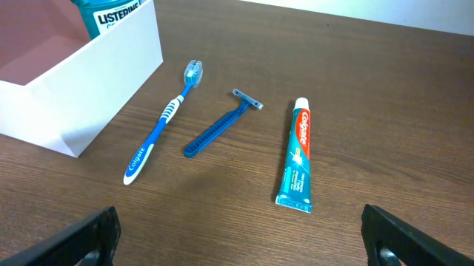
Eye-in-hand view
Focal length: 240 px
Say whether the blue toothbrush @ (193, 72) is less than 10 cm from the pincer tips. no
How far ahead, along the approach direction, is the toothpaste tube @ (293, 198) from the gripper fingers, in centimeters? 11.1 cm
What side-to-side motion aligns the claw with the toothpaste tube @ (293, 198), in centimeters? right by 5.6 cm
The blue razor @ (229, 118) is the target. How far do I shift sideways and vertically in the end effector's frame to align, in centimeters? left by 0.7 cm / down by 3.7 cm
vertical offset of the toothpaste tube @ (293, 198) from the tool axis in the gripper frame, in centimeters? down by 8.2 cm
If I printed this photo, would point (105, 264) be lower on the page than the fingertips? yes
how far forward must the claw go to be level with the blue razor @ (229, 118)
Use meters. 0.205 m
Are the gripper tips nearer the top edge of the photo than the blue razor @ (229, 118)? no
